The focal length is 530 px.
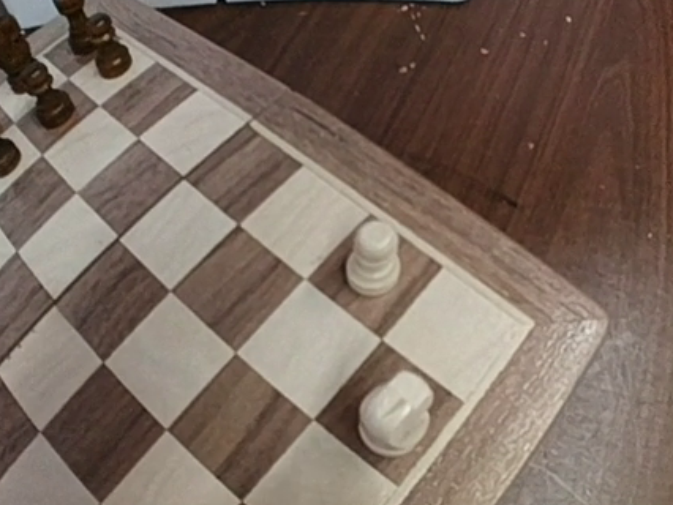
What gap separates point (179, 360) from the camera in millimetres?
151

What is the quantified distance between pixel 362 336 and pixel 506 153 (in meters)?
0.109

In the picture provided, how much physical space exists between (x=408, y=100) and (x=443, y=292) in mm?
105

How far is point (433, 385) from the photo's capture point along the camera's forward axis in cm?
14.5

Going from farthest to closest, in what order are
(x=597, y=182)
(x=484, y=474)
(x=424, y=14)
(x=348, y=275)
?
1. (x=424, y=14)
2. (x=597, y=182)
3. (x=348, y=275)
4. (x=484, y=474)

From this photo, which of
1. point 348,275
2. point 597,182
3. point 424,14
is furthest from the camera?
point 424,14

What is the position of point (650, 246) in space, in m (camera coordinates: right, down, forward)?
(0.127, -0.003, 0.191)

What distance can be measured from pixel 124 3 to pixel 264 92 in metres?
0.107

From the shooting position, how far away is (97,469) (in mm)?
136

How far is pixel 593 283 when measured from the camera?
0.184 m

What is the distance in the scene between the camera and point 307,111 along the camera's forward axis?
19.2 centimetres

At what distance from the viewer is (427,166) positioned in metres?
0.210

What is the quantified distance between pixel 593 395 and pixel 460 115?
12.9cm

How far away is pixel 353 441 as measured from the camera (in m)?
0.139

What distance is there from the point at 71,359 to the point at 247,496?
0.069m

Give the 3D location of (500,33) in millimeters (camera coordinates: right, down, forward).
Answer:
(82, -113, 249)

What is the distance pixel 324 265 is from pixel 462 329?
0.150 feet

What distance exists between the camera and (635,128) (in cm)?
22.0

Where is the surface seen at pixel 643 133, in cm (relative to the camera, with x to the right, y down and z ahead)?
(14.4, -5.8, 21.8)

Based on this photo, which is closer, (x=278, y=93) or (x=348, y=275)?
(x=348, y=275)

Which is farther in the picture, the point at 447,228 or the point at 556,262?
the point at 556,262

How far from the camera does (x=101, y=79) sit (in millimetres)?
206
